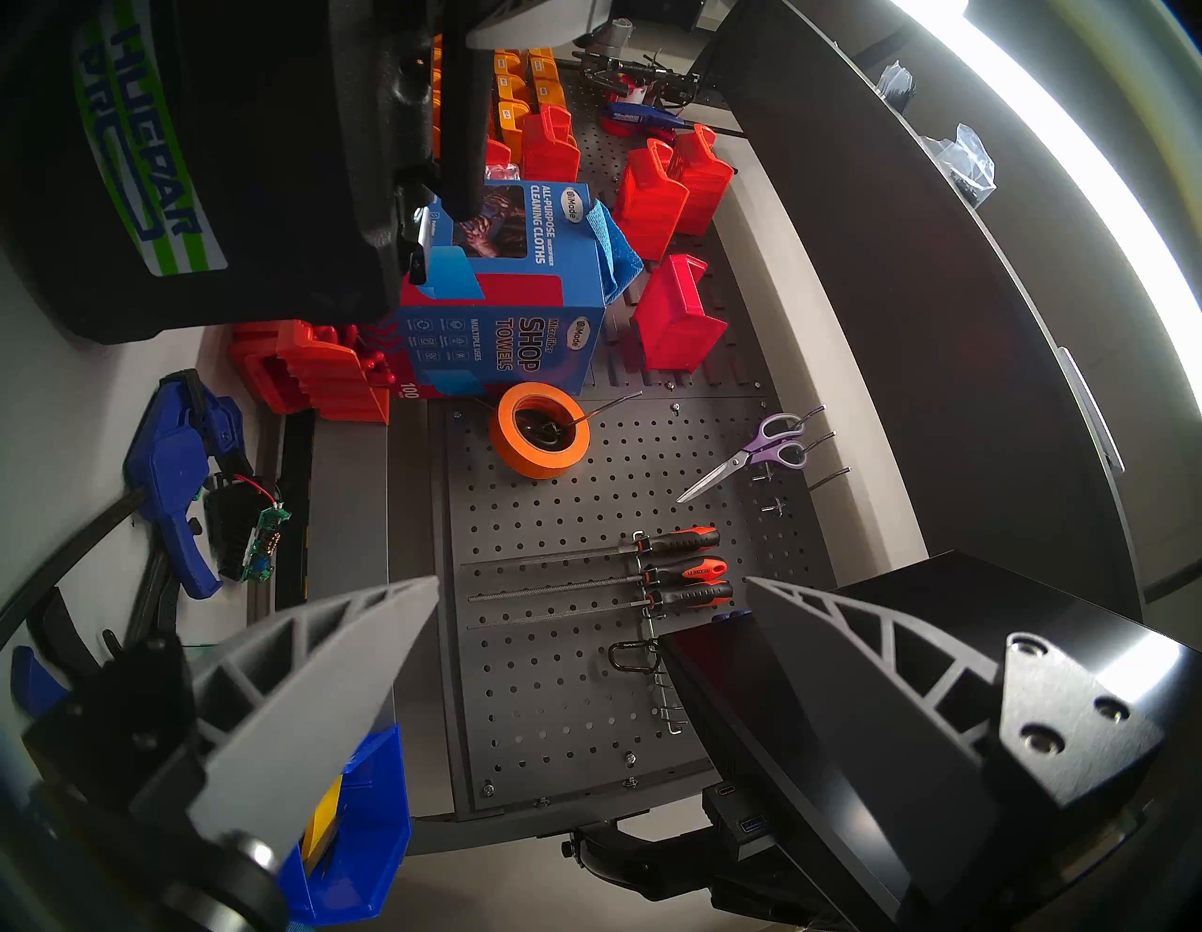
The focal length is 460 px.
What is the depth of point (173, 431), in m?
0.296
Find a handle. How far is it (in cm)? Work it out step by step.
Position in the image: (695, 539)
Edges: (637, 552), (719, 533)
Span in the image = sqrt((719 - 637)^2 + (552 - 533)^2) = 84 px
Physical span: about 10.5 cm
Distance = focal length * physical span / span in the image = 460 * 10.5 / 84 = 57.5 cm
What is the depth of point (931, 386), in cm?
59.0
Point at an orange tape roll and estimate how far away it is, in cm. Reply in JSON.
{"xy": [523, 457], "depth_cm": 50.9}
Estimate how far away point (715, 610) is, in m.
0.543
